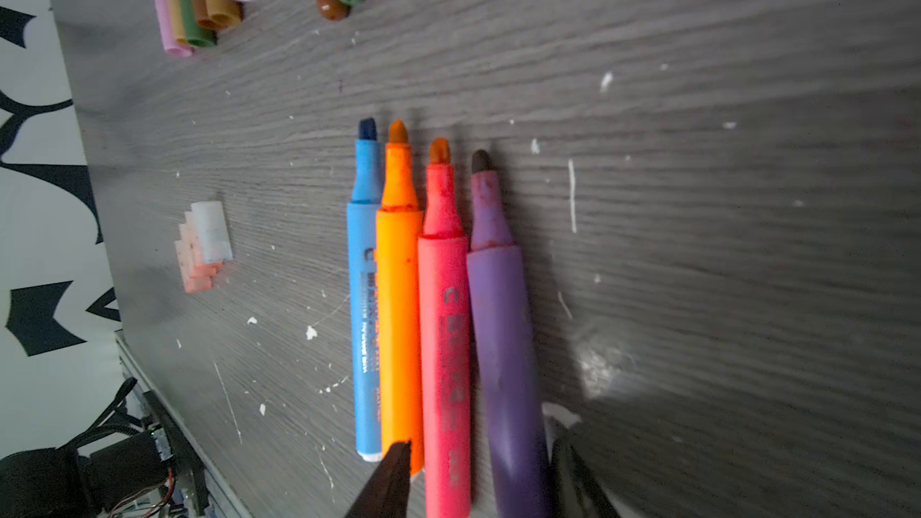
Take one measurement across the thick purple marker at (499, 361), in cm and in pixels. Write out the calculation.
Actual size ≈ 1.5 cm
Edge pixels: (479, 364), (535, 357)
Size in pixels = √((535 - 479)² + (364 - 357)²) = 56 px
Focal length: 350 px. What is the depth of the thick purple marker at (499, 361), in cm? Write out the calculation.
Depth = focal length · actual size / size in pixels = 350 · 1.5 / 56 = 9.4 cm
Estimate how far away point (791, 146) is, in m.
0.06
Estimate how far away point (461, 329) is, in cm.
10.9
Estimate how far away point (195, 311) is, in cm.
29.8
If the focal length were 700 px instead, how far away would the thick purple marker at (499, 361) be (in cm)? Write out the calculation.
Depth = focal length · actual size / size in pixels = 700 · 1.5 / 56 = 18.8 cm
